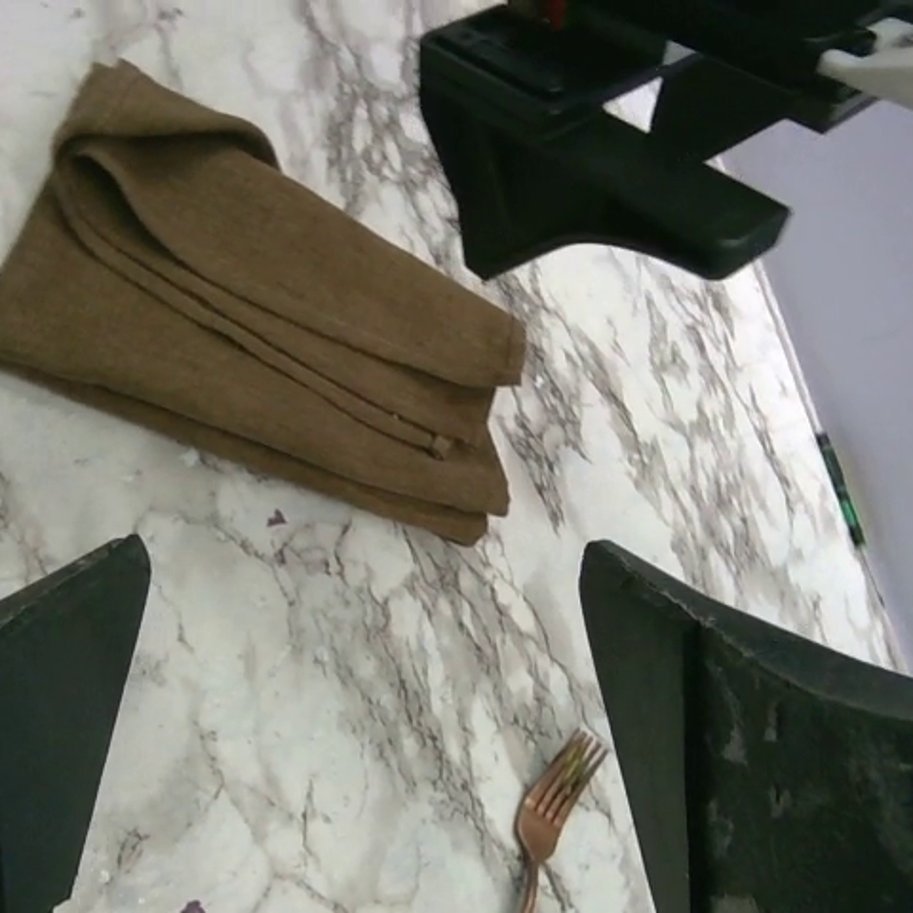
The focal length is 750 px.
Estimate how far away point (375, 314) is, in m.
0.369
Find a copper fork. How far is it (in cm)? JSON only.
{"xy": [544, 809], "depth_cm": 35.5}
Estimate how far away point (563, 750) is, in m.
0.371
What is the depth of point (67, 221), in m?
0.307
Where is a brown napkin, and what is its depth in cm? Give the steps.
Pixel: (181, 290)
Edge pixels: (35, 204), (489, 406)
Size in pixels = √((489 - 35)² + (406 - 204)²) = 497 px
True size ≈ 22.4 cm
Distance = focal length · true size / size in pixels = 750 · 22.4 / 497 = 33.8 cm
